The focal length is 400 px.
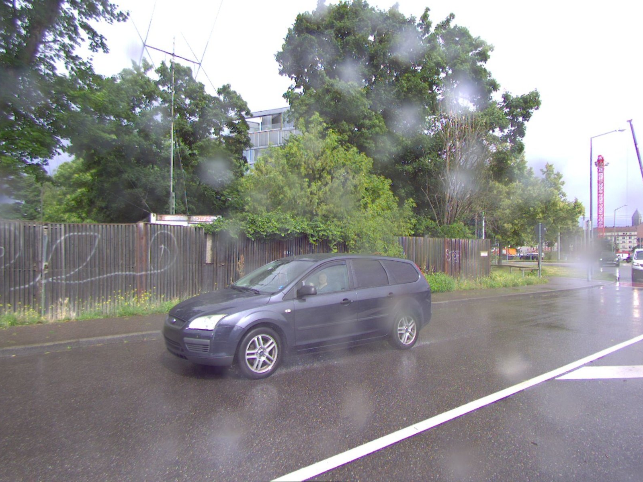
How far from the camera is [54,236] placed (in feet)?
26.9

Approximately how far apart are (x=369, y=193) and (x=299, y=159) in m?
3.51

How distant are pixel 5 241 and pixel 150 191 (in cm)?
1893

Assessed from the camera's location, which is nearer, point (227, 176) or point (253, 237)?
point (253, 237)

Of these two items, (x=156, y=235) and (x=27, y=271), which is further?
(x=156, y=235)

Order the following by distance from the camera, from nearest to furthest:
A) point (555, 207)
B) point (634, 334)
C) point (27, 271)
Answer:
point (634, 334)
point (27, 271)
point (555, 207)

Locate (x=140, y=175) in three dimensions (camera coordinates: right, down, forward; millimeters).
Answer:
(-11578, -4028, 24894)

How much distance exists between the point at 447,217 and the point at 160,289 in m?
13.8

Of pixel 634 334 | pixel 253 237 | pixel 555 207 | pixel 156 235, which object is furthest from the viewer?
pixel 555 207

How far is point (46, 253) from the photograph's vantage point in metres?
8.12

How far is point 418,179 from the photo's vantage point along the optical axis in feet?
72.3

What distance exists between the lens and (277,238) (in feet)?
38.5

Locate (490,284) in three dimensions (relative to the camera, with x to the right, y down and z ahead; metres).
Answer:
(7.23, 1.80, 17.18)

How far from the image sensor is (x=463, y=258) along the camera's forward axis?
17.5 meters

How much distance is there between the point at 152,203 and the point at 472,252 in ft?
74.9

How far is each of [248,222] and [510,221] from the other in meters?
31.3

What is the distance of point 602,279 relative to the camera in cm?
2217

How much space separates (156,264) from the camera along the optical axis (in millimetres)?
9539

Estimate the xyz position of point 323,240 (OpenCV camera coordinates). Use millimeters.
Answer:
(58, -15, 12821)

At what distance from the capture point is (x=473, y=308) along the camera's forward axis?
58.1 ft

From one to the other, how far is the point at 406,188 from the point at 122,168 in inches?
712

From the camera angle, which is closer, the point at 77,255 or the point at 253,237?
the point at 77,255

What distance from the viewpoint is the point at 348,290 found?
5592mm
